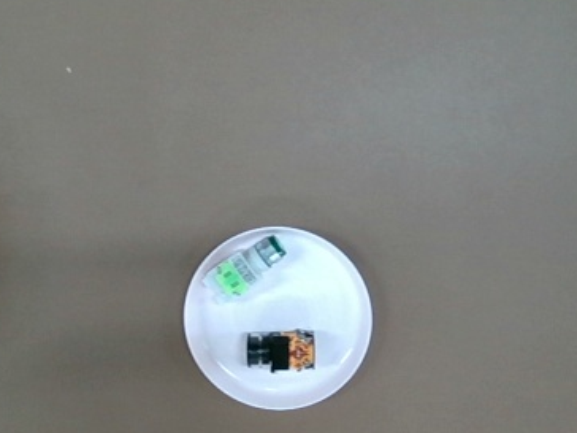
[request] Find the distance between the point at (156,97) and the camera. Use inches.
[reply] Depth: 23.7 inches.
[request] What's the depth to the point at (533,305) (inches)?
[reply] 23.5 inches from the camera.
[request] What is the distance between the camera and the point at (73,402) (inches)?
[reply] Roughly 24.9 inches from the viewpoint.
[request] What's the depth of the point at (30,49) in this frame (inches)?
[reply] Approximately 23.8 inches.
